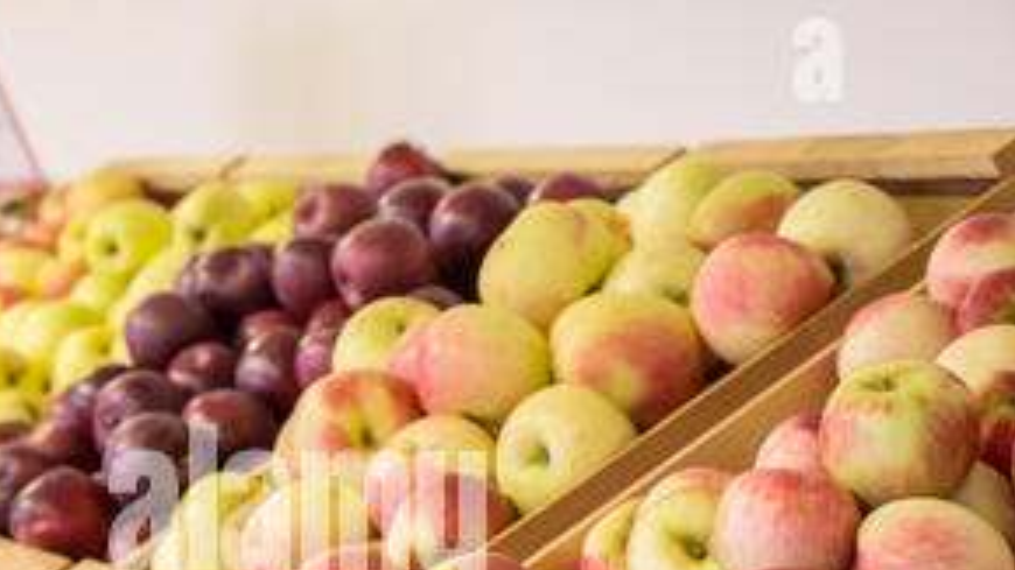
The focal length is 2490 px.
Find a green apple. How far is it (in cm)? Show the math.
Location: (379, 333)
Edges: (330, 365), (425, 302)
Span in pixels = √((425 − 330)² + (365 − 302)²) = 114 px
Real span ≈ 7.0 cm
Distance from the camera = focal length × real span / span in pixels = 2490 × 7.0 / 114 = 152.9 cm
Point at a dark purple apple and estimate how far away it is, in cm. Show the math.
Location: (379, 260)
Edges: (330, 278), (428, 246)
Span in pixels = √((428 − 330)² + (278 − 246)²) = 103 px
Real span ≈ 6.7 cm
Distance from the camera = focal length × real span / span in pixels = 2490 × 6.7 / 103 = 162.0 cm
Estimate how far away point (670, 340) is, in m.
1.39
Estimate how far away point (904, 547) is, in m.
1.11
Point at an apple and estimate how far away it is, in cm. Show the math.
Location: (901, 431)
Edges: (820, 445), (978, 417)
Span in pixels = √((978 − 820)² + (445 − 417)²) = 160 px
Real span ≈ 7.3 cm
Distance from the camera = focal length × real span / span in pixels = 2490 × 7.3 / 160 = 113.6 cm
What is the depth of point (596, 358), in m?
1.38
